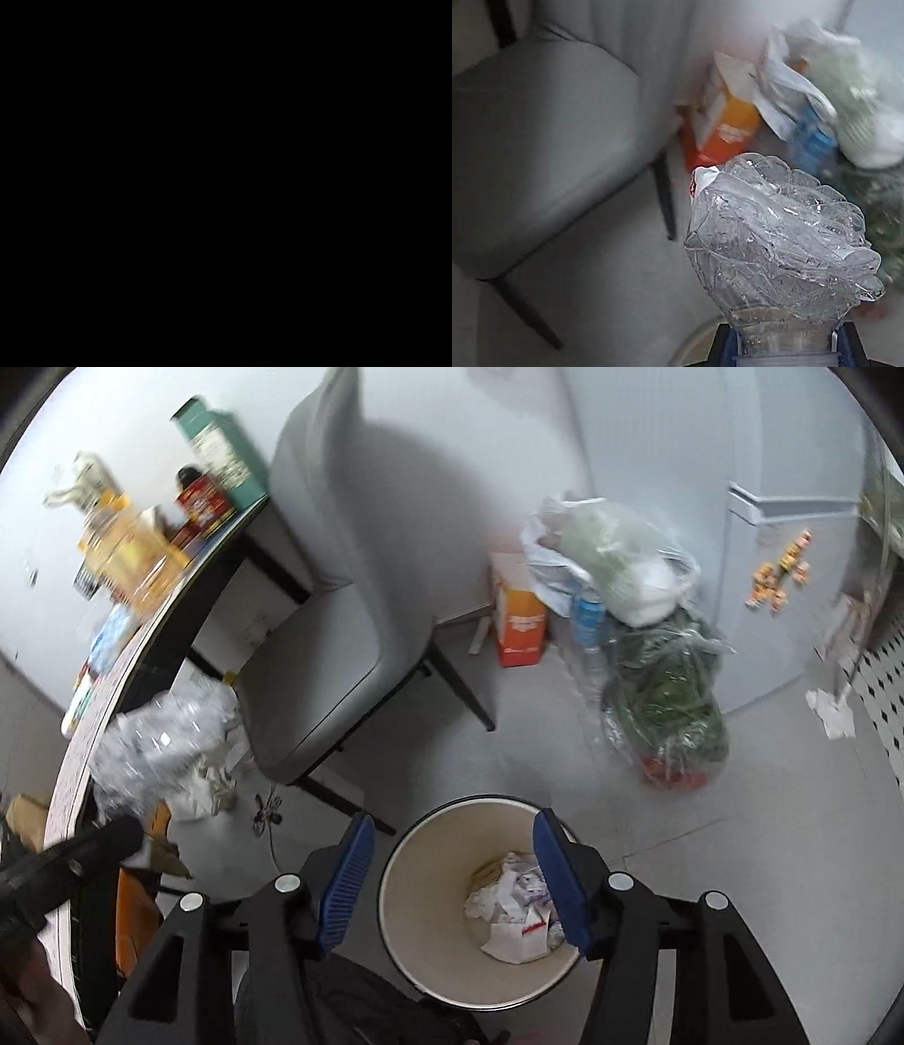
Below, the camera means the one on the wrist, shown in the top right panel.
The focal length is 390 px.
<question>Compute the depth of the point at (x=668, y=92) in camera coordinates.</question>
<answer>52 centimeters.</answer>
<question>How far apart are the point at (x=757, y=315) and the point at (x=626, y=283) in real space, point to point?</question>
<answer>81 centimeters.</answer>
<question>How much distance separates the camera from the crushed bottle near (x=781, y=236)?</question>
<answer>13 centimeters.</answer>
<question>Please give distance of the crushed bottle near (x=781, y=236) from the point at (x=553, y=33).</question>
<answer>75 centimeters.</answer>
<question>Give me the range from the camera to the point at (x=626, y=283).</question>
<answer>89 centimeters.</answer>
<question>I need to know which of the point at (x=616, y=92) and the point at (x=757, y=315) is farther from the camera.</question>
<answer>The point at (x=616, y=92).</answer>
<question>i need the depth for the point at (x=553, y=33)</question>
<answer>73 centimeters.</answer>
